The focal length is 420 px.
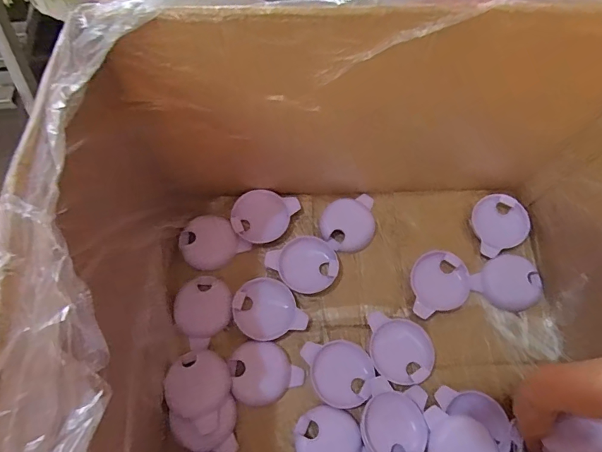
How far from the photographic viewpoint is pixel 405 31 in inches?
15.30

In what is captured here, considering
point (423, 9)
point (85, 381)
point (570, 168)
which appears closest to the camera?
point (85, 381)

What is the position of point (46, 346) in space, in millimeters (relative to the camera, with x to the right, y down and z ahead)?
(-166, 78, 274)

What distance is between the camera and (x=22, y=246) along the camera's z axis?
274mm

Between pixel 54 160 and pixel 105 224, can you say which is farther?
pixel 105 224

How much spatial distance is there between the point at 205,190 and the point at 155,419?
310mm

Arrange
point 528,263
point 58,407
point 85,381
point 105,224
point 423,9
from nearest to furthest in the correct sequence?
point 58,407, point 85,381, point 423,9, point 105,224, point 528,263

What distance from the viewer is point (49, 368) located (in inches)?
10.79

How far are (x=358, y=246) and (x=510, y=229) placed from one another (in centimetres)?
24.6

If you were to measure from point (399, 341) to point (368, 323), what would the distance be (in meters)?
0.050

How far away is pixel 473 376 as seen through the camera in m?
0.598

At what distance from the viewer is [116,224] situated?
0.432 meters

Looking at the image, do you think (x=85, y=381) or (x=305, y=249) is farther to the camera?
(x=305, y=249)

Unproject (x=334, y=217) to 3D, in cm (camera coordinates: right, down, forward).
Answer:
(5.3, -1.3, 67.7)

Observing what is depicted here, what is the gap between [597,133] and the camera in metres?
0.517

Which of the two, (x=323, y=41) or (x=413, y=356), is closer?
(x=323, y=41)

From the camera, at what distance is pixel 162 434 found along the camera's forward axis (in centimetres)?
53.4

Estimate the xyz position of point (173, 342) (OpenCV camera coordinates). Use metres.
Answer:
(-0.178, 0.163, 0.590)

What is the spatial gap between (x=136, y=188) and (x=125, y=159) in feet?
0.117

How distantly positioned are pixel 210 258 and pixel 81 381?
0.335 m

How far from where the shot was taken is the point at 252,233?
652 millimetres

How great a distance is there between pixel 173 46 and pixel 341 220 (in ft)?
1.211

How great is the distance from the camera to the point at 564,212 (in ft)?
1.938
